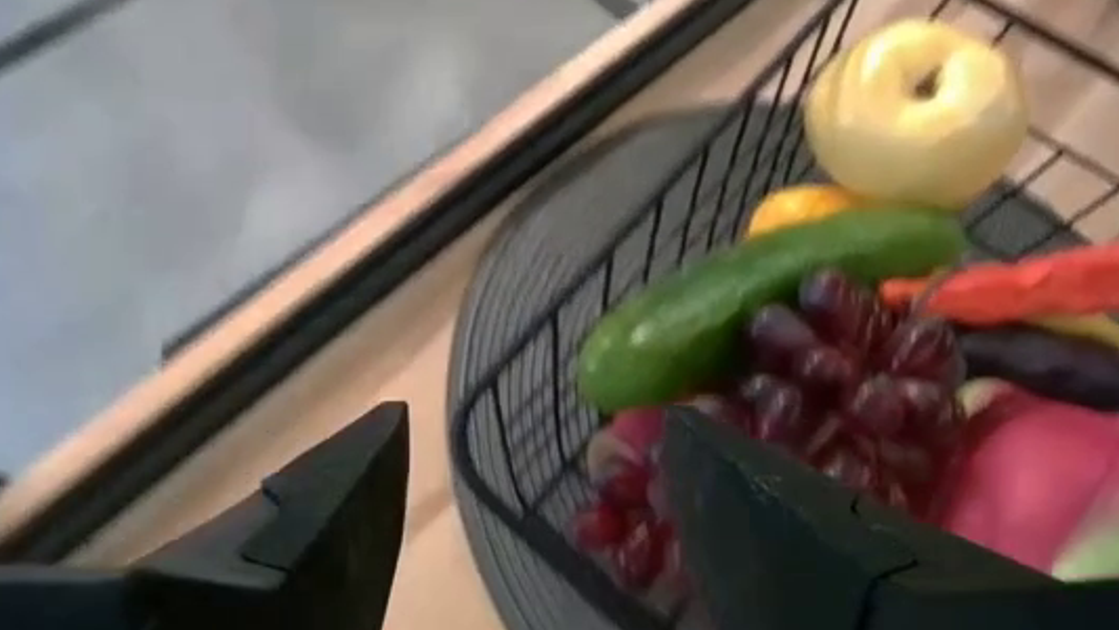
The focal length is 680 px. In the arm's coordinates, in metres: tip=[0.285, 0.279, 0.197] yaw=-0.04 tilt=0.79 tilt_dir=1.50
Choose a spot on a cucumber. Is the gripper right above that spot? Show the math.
Cucumber: pixel (733, 301)
Spot straight below the gripper: (515, 518)
Offset right in the picture ≈ 0.074 m
Offset up in the picture ≈ 0.072 m
Picture right, in the arm's axes = (cos(yaw), sin(yaw)) = (cos(-0.04), sin(-0.04)) = (0.999, -0.040)
Picture up, in the arm's axes = (-sin(yaw), cos(yaw)) = (0.040, 0.999)
Move = offset right * picture right + offset up * picture up = 0.074 * (0.999, -0.040) + 0.072 * (0.040, 0.999) = (0.077, 0.069) m
Goal = tip + move = (0.285, 0.279) + (0.077, 0.069) = (0.362, 0.348) m
Length of the move = sqrt(0.077^2 + 0.069^2) = 0.103 m
Lined up (within 0.02 m)? 0.103 >= 0.02, so no
